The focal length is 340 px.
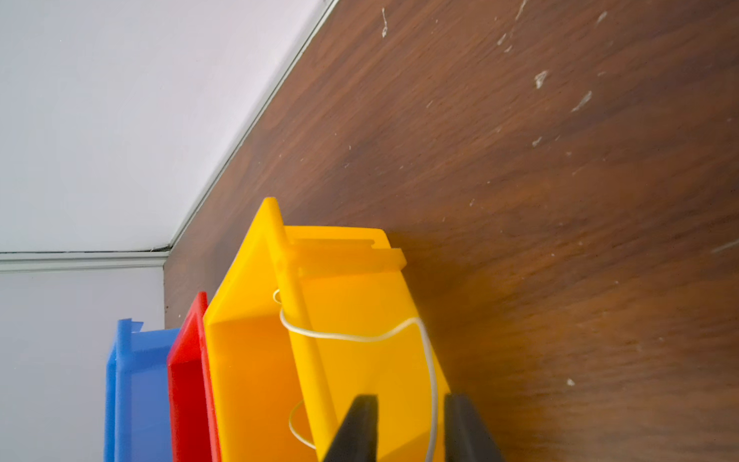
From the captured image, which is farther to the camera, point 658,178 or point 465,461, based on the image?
point 658,178

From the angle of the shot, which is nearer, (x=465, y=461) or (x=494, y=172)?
(x=465, y=461)

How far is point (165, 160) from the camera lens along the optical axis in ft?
1.676

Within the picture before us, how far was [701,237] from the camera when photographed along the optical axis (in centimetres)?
10.1

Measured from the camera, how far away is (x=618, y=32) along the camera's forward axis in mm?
121

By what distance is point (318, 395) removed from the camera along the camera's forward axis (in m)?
0.123

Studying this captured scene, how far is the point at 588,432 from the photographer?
0.123 metres

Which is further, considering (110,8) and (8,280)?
(8,280)

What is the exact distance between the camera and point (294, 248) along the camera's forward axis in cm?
15.5

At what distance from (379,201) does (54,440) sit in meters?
0.814

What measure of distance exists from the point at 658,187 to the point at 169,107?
0.469 metres

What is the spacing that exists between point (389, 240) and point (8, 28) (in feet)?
1.174

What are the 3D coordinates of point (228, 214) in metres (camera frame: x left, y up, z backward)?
(0.179, 0.021, -0.445)

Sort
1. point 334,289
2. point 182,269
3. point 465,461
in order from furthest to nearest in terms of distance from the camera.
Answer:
point 182,269 > point 334,289 > point 465,461

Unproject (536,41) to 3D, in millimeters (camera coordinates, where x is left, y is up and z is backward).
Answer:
(-77, 81, -146)

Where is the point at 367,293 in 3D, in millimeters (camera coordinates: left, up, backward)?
(0, -29, -166)

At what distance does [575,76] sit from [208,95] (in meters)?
0.396

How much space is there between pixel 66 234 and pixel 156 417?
538mm

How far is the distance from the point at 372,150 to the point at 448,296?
0.355ft

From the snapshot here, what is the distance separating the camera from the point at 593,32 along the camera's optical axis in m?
0.128

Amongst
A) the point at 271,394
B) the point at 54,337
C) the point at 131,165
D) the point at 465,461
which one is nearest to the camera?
the point at 465,461

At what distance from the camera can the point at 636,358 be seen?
0.369 ft

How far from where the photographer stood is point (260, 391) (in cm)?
21.8
